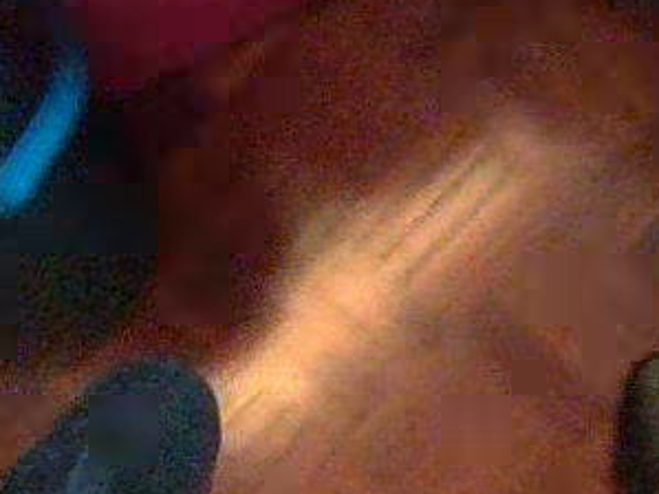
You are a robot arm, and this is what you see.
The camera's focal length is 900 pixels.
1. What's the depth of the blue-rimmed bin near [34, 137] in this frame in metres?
0.431 m
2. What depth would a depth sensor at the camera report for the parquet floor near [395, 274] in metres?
0.641 m
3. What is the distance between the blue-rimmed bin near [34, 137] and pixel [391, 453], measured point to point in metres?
0.325 m
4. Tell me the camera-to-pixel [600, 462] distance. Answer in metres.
0.592 m
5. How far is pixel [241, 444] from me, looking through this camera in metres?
0.648 m
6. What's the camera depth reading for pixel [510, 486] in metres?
0.602 m
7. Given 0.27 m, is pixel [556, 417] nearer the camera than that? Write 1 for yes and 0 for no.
0
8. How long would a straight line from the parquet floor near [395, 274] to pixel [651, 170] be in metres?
0.194 m
